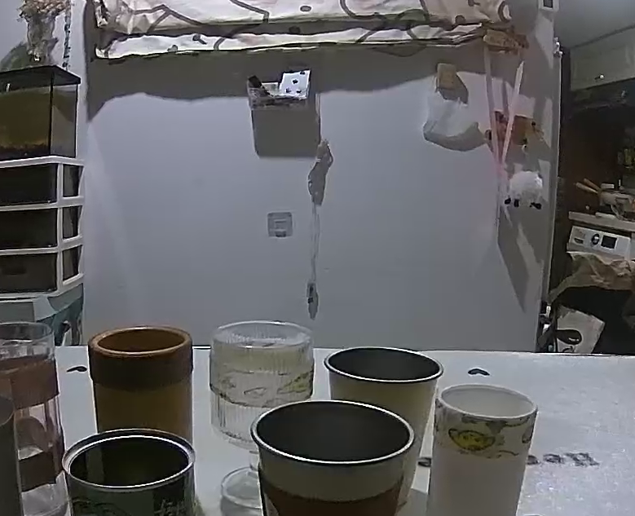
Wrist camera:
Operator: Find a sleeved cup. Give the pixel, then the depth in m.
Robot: (330, 506), 0.3 m
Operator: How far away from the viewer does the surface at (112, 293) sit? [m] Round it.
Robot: 1.4 m
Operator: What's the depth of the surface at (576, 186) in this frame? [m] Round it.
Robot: 3.5 m
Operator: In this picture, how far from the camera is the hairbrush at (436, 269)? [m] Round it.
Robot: I can't find the hairbrush in this picture.
